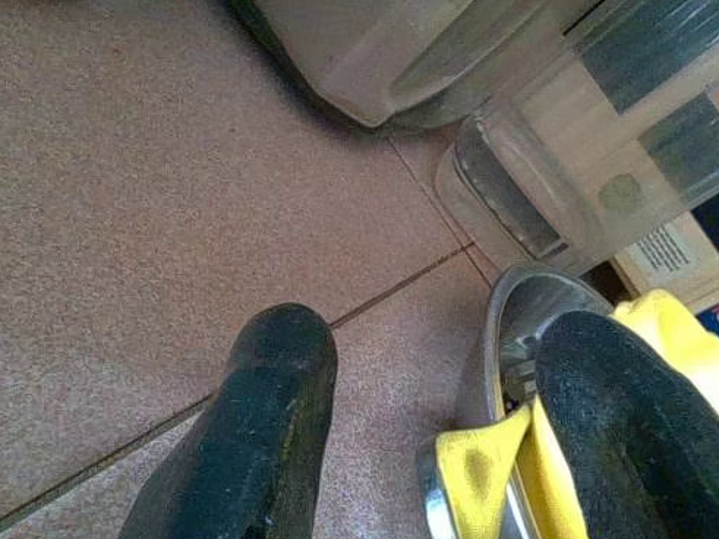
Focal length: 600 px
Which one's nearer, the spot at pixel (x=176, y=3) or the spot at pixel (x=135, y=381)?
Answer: the spot at pixel (x=135, y=381)
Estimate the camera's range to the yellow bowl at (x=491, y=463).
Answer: 12.4 centimetres
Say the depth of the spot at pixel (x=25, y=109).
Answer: 13.4 centimetres
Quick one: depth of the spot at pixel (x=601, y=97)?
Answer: 26.7 centimetres
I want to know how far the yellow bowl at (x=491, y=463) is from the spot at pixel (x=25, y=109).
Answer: 12.6 centimetres
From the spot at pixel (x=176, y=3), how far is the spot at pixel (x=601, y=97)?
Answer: 18.2 centimetres
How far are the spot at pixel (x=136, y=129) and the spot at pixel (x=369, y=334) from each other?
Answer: 8.1 centimetres
